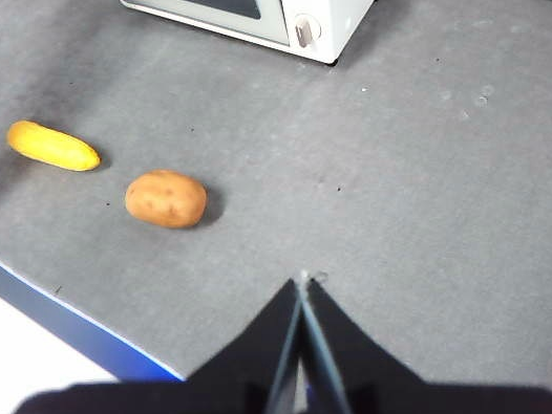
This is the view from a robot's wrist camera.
Pixel (x=492, y=79) to the yellow vegetable at (x=55, y=147), how far? Answer in centimetres. 55.2 centimetres
camera to the yellow vegetable at (x=55, y=147) distance pls
Answer in centimetres. 59.5 centimetres
What distance separates pixel (x=527, y=190) from the camera? Answer in centimetres. 50.5 centimetres
5 centimetres — is pixel (x=271, y=401) closer than that to the camera? Write 1 for yes and 0 for no. 0
Which is closest to the camera between pixel (x=212, y=330) and pixel (x=492, y=79)? pixel (x=212, y=330)
depth from camera for pixel (x=210, y=138)
Answer in centimetres. 61.0 centimetres
Taking depth into account, what's the distance between pixel (x=210, y=138) and pixel (x=406, y=93)? Answer in centimetres. 25.9 centimetres
